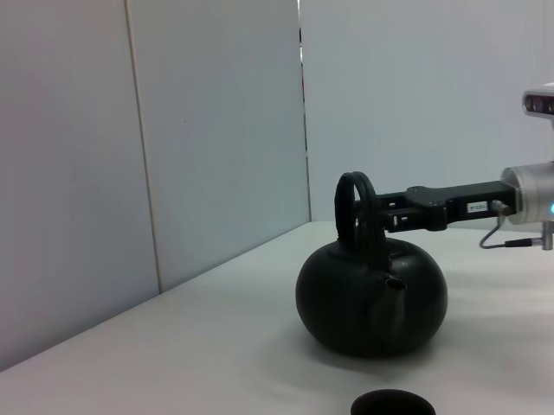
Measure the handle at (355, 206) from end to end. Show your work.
Physical size ≈ 7.4 cm
Edge pixels: (349, 173), (365, 256)
Apparent size = √((365 - 349)² + (256 - 173)²) = 85 px
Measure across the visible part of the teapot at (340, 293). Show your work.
Physical size ≈ 11.5 cm
Edge pixels: (303, 323), (405, 242)
Apparent size = √((405 - 303)² + (323 - 242)²) = 130 px
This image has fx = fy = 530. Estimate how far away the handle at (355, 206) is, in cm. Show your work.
Depth = focal length × physical size / apparent size = 530 × 7.4 / 85 = 46.1 cm
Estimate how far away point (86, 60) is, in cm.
56.2
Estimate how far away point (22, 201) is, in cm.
51.1
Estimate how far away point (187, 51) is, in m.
0.694
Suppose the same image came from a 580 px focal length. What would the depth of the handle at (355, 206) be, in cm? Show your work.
Depth = focal length × physical size / apparent size = 580 × 7.4 / 85 = 50.5 cm
